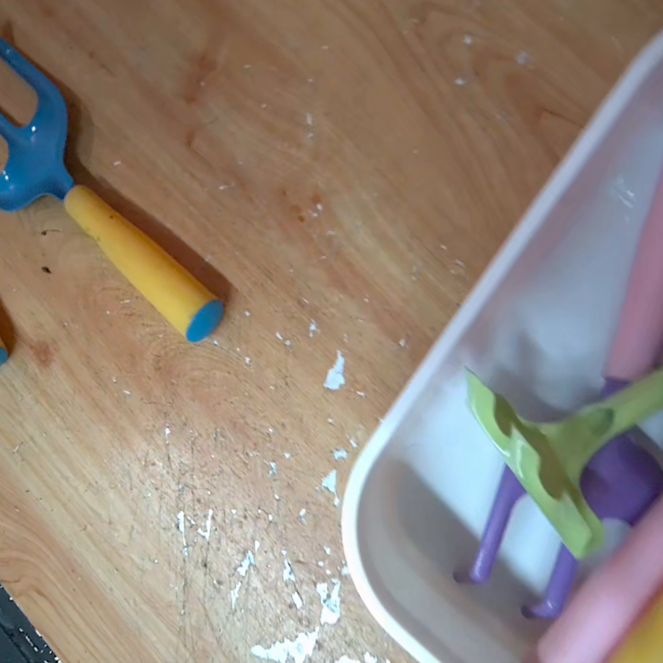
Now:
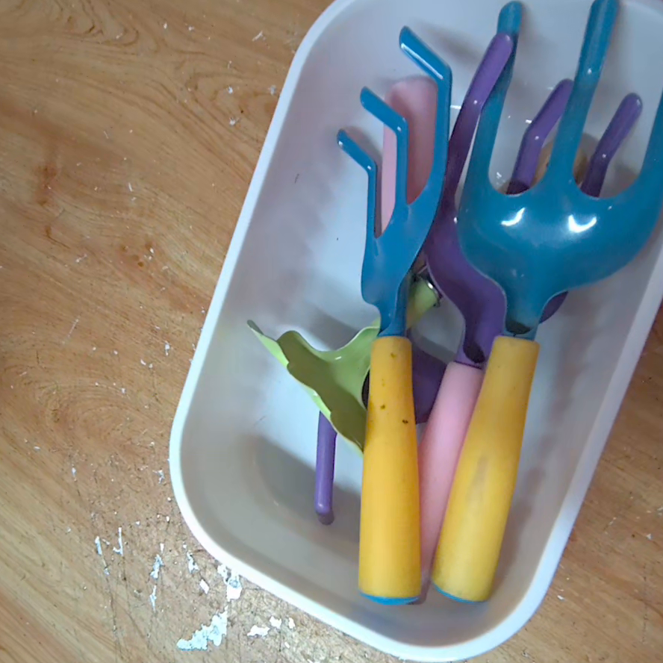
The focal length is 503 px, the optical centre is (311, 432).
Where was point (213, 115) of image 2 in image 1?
[437, 64]
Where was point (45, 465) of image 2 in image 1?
[134, 415]
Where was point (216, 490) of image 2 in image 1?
[371, 531]
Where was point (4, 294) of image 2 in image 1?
[119, 198]
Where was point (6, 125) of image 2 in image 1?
out of view
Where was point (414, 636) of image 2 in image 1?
out of view
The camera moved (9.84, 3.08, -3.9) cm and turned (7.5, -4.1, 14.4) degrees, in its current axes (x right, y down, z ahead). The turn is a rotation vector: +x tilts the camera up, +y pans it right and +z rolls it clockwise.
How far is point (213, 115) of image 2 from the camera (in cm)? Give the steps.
Same point in image 1: (437, 64)
Lens distortion: small, but non-square pixels can throw off triangulation
Estimated depth ≈ 30.1 cm
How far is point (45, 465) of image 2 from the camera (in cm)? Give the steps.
Same point in image 1: (134, 415)
Lens distortion: small
Without the rotation = (134, 415) rotated by (-7.5, 4.1, -14.4) degrees = (181, 520)
Shift in x = 181 - 45 = 136 px
Pixels from centre = 181 - 311 = -130 px
Depth = (focal length × move right - pixels from centre × move ahead) / shift = (503 × 9.84 - (-130) × (-3.9)) / 136 = (4949.52 - 507) / 136 = 4442.52 / 136 = 32.7 cm
